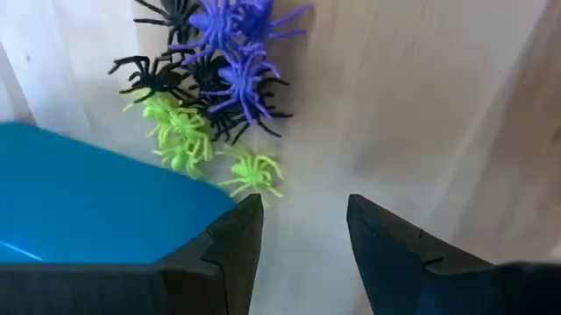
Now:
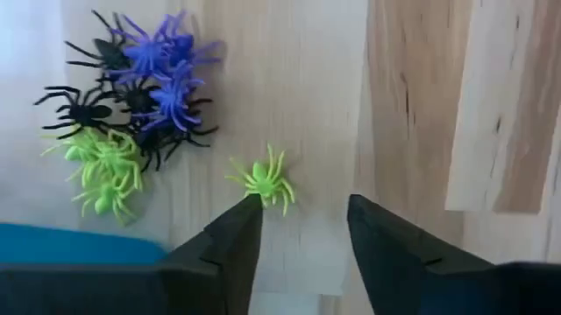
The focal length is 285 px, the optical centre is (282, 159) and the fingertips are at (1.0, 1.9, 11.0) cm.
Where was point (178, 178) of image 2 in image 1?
[247, 153]
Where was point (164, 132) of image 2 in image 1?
[234, 112]
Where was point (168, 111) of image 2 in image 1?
[237, 96]
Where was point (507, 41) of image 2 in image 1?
out of view
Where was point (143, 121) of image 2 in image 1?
[212, 98]
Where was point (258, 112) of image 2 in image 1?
[342, 104]
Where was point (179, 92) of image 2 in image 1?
[249, 78]
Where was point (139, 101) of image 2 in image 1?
[208, 76]
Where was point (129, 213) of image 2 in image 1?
[200, 174]
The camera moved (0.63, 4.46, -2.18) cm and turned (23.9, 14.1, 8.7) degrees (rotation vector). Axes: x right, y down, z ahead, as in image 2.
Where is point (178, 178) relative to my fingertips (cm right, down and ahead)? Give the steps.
Same point in image 1: (247, 153)
Lens distortion: small
Corrected for the turn = (247, 153) rotated by (-23.9, -14.1, -8.7) degrees = (174, 295)
Shift in y = 295 - 178 = 117 px
Pixels from centre = 295 - 159 = 136 px
Depth = (focal length × move down - pixels from centre × move ahead) / shift = (285 × 4.46 - 136 × (-2.18)) / 117 = (1271.1 - (-296.48)) / 117 = 1567.58 / 117 = 13.4 cm
Right of the camera = (x - centre x) × depth / focal length = (178 - 282) × 13.4 / 285 = -4.9 cm
Down from the camera = (y - centre y) × depth / focal length = (178 - 159) × 13.4 / 285 = 0.9 cm
From the fingertips = (right, down, depth) - fingertips = (-4.9, 0.9, 13.4) - (1.0, 1.9, 11.0) = (-5.9, -1.0, 2.4) cm
Between the fingers? no
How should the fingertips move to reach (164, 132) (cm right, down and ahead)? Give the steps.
Same point in image 1: (234, 112)
Lens distortion: small
Corrected for the turn = (234, 112) rotated by (-23.9, -14.1, -8.7) degrees = (156, 249)
Shift in y = 249 - 132 = 117 px
Pixels from centre = 249 - 159 = 90 px
Depth = (focal length × move down - pixels from centre × move ahead) / shift = (285 × 4.46 - 90 × (-2.18)) / 117 = (1271.1 - (-196.2)) / 117 = 1467.3 / 117 = 12.5 cm
Right of the camera = (x - centre x) × depth / focal length = (164 - 282) × 12.5 / 285 = -5.2 cm
Down from the camera = (y - centre y) × depth / focal length = (132 - 159) × 12.5 / 285 = -1.2 cm
From the fingertips = (right, down, depth) - fingertips = (-5.2, -1.2, 12.5) - (1.0, 1.9, 11.0) = (-6.2, -3.1, 1.5) cm
Between the fingers? no
